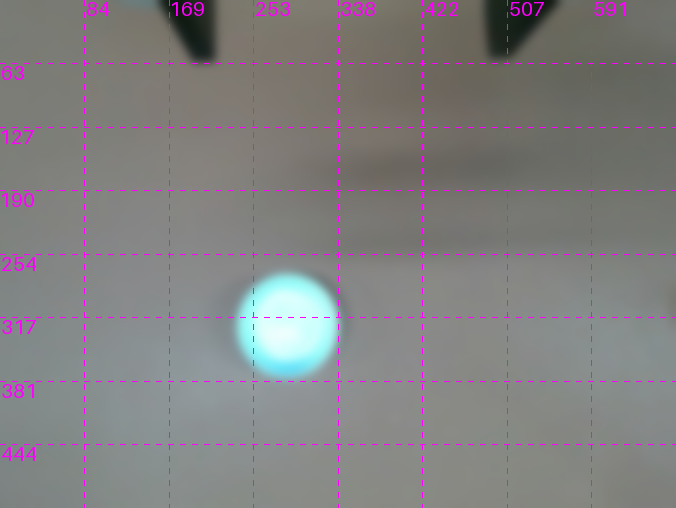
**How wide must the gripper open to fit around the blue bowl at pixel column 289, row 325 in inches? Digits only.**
4.8

